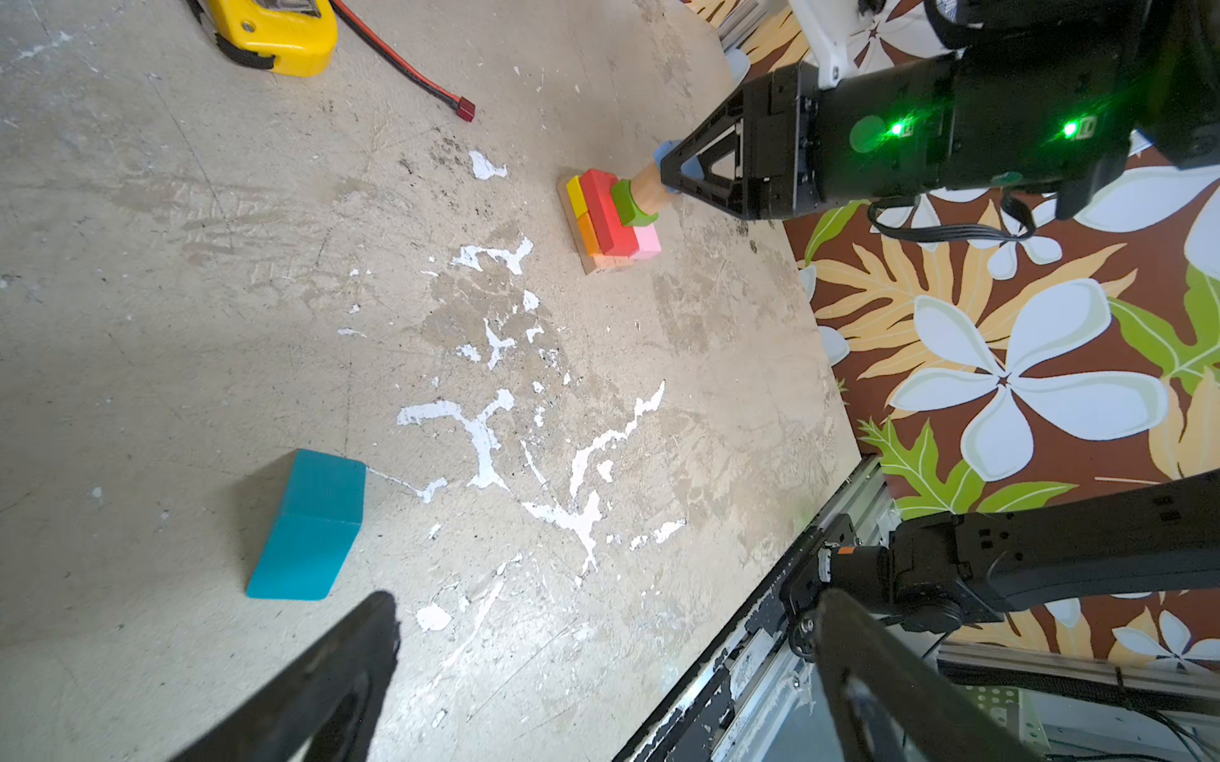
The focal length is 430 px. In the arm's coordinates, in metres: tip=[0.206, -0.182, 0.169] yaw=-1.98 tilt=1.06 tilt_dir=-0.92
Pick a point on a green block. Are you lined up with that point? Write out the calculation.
Green block: at (633, 218)
Where the gripper would land, going straight down: (384, 596)
Error right in the picture ~ 0.114 m
Error up in the picture ~ 0.239 m
Picture right, in the arm's axes = (cos(yaw), sin(yaw)) = (cos(-1.98), sin(-1.98)) = (-0.398, -0.917)
Picture up, in the arm's axes = (-sin(yaw), cos(yaw)) = (0.917, -0.398)
Move = error right * picture right + error up * picture up = 0.114 * (-0.398, -0.917) + 0.239 * (0.917, -0.398) = (0.174, -0.200) m
Goal = tip + move = (0.206, -0.182) + (0.174, -0.200) = (0.380, -0.382) m
Length of the move = sqrt(0.174**2 + (-0.200)**2) = 0.265 m
Lined up (within 0.02 m)? 0.265 >= 0.02, so no
